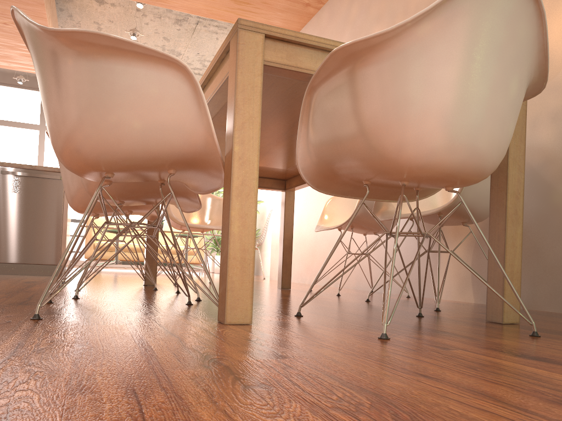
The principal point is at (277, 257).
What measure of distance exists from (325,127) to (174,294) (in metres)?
1.28

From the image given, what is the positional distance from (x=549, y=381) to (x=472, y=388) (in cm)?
16

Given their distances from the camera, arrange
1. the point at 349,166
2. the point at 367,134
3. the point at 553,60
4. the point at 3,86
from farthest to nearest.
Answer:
the point at 3,86 → the point at 553,60 → the point at 349,166 → the point at 367,134

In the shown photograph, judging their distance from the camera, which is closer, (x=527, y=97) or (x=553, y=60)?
(x=527, y=97)

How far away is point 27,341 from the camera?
89 cm

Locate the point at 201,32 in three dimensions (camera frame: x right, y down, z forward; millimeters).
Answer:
(-1065, -3155, 6772)

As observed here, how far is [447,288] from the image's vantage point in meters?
2.98

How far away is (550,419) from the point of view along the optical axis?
541 mm

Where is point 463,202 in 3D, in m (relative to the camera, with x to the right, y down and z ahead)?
(0.53, -0.16, 1.39)

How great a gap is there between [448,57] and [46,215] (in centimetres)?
363

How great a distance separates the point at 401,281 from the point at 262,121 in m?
1.79

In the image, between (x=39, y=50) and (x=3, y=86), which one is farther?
(x=3, y=86)

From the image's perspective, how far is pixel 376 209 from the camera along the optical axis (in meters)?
2.56

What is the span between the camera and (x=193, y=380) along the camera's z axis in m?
0.65

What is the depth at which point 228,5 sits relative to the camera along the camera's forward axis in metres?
4.93

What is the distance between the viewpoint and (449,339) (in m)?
1.18

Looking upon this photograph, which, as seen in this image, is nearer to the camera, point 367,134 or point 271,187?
point 367,134

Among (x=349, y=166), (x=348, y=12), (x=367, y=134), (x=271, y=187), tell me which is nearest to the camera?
(x=367, y=134)

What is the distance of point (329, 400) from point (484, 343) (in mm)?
692

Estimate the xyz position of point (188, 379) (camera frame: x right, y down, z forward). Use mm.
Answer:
(-120, 165, 652)

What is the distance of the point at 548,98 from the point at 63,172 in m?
2.53

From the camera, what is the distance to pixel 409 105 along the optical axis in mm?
1194

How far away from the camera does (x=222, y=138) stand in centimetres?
241
